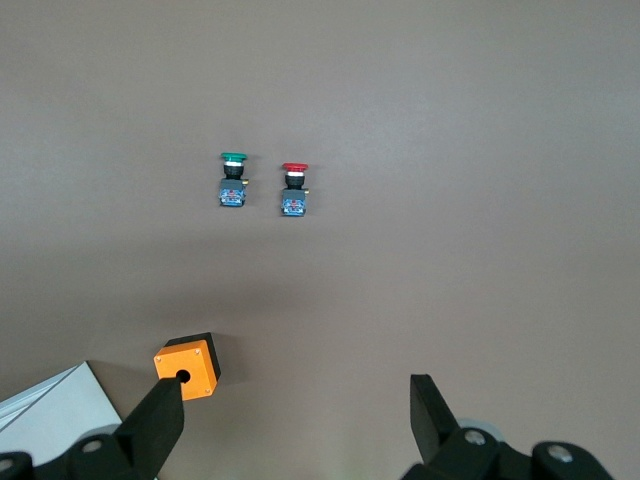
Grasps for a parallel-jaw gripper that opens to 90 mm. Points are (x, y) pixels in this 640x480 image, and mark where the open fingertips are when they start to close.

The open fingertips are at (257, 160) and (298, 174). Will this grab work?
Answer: No

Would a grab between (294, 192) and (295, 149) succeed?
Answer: No

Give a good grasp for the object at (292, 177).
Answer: [[278, 188], [312, 189]]

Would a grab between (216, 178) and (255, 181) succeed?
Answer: Yes

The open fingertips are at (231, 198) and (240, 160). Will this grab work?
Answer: No

